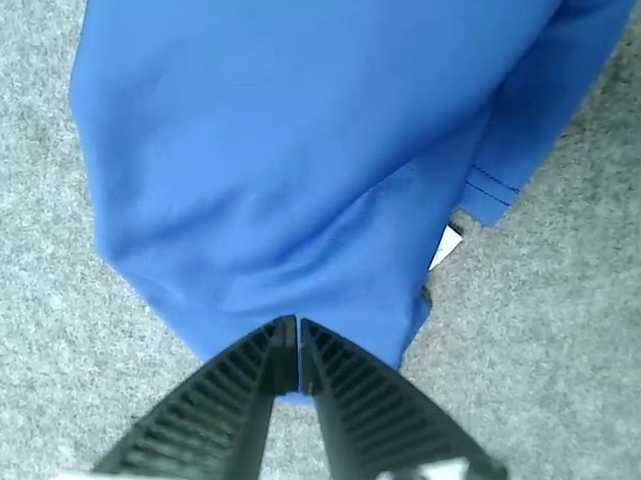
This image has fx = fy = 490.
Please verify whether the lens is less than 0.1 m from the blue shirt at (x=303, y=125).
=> Nope
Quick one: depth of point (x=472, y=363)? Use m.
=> Roughly 0.236 m from the viewpoint.
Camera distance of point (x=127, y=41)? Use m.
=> 0.175 m from the camera.
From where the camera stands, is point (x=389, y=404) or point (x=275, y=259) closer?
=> Point (x=389, y=404), it seems.
